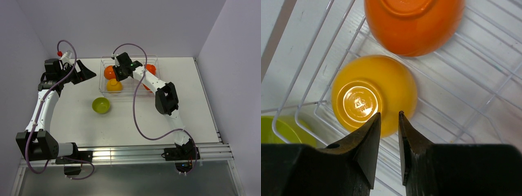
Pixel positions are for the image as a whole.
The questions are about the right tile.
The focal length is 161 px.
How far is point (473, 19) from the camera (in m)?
0.20
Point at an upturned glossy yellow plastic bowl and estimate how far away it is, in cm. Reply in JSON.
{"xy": [363, 98], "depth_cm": 16.4}
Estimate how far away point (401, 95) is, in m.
0.17
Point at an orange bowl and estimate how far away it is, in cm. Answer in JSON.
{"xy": [414, 24], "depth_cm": 15.3}
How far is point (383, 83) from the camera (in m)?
0.17
